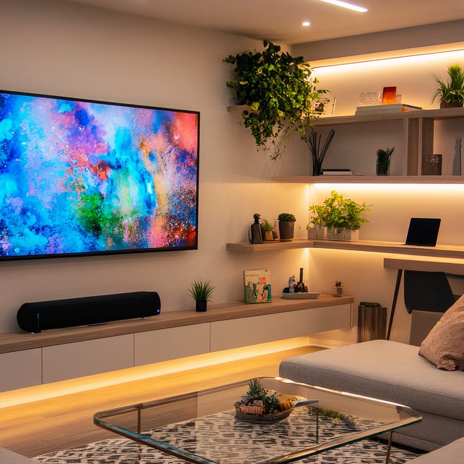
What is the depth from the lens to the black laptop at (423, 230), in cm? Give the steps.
Opposite edges: (406, 232), (439, 232)
True size parallel to the image plane ≈ 25.0 cm
Size in the image = 439 - 406 = 33 px
Focal length ≈ 750 px
Depth = focal length · true size / size in the image = 750 · 25.0 / 33 = 568.2 cm
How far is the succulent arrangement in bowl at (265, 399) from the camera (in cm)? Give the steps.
Opposite edges: (236, 401), (298, 401)
True size parallel to the image plane ≈ 26.4 cm
Size in the image = 298 - 236 = 62 px
Depth = focal length · true size / size in the image = 750 · 26.4 / 62 = 319.4 cm
